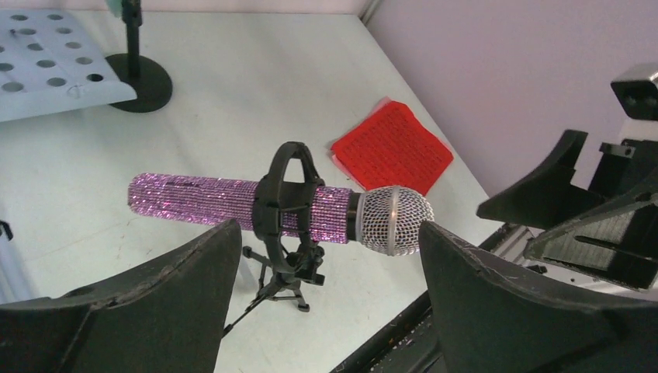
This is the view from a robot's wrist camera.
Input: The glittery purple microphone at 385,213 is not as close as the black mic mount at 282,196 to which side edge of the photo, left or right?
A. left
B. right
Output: A
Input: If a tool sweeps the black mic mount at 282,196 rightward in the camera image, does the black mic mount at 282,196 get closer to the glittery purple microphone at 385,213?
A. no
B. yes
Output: B
